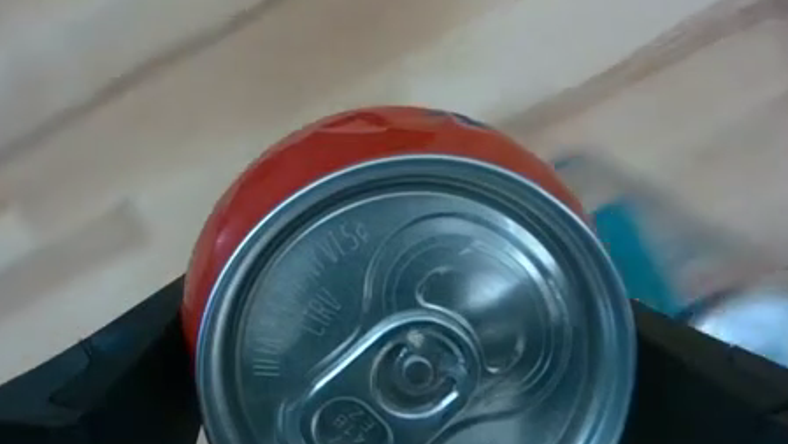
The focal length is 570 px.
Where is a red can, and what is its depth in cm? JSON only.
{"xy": [406, 306], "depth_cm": 7.8}
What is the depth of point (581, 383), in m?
0.078
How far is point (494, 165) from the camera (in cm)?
7.5
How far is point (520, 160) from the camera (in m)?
0.078
